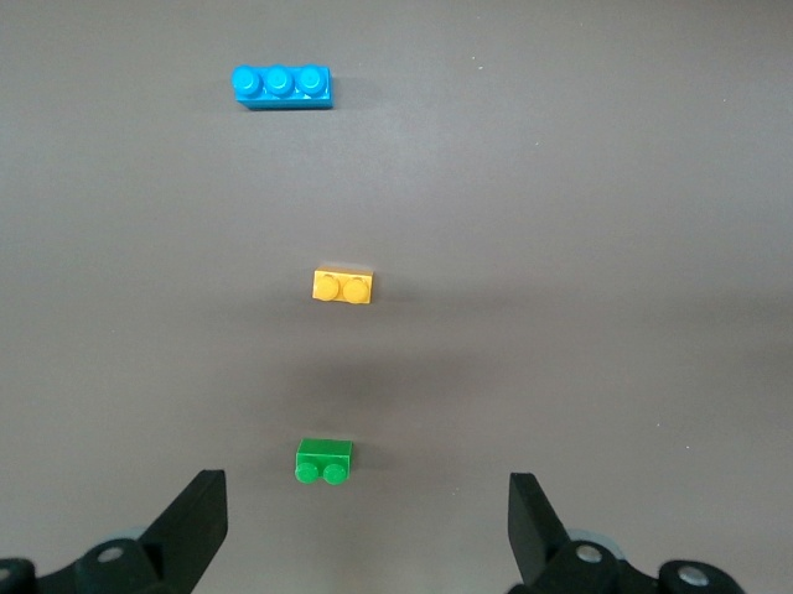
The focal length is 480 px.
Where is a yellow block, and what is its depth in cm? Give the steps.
Location: (345, 285)
Endpoints: (313, 282), (371, 288)
Size in the image = sqrt((371 - 313)^2 + (288 - 282)^2) = 58 px
True size: about 6.2 cm
Distance from the camera = focal length * true size / size in the image = 480 * 6.2 / 58 = 51.3 cm
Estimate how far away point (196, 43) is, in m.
0.500
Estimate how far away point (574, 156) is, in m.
0.536
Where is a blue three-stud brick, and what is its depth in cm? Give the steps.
Location: (263, 87)
Endpoints: (234, 87), (331, 86)
Size in the image = sqrt((331 - 234)^2 + (87 - 86)^2) = 97 px
True size: about 9.4 cm
Distance from the camera = focal length * true size / size in the image = 480 * 9.4 / 97 = 46.5 cm
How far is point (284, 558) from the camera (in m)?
0.632
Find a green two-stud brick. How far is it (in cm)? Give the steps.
Location: (326, 458)
Endpoints: (297, 460), (351, 463)
Size in the image = sqrt((351 - 297)^2 + (463 - 460)^2) = 54 px
True size: about 6.3 cm
Distance from the camera = focal length * true size / size in the image = 480 * 6.3 / 54 = 56.0 cm
